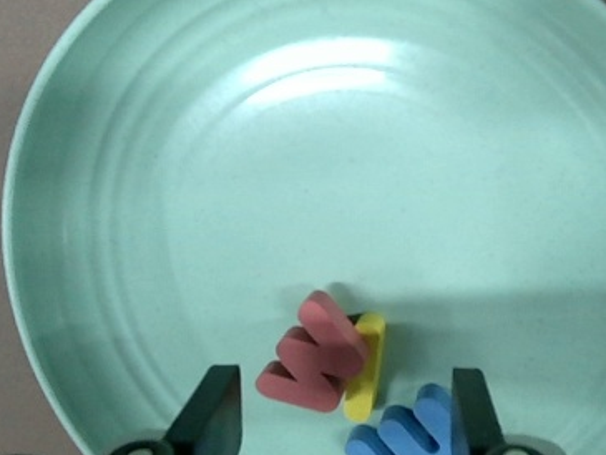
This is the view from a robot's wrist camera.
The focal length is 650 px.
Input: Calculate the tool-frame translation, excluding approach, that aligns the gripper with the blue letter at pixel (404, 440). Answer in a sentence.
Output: Aligning the claw with the blue letter at pixel (404, 440) in the gripper's frame takes 0.6 inches right and 0.8 inches down.
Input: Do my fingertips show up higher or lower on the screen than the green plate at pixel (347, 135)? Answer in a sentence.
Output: The fingertips are lower in the 2D image.
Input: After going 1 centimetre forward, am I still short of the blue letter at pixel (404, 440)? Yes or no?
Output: Yes.
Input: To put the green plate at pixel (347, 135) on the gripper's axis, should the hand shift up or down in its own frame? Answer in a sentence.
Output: To aim directly at the green plate at pixel (347, 135), the end effector must shift, in its own frame, up.
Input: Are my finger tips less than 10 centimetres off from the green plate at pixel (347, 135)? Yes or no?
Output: Yes.
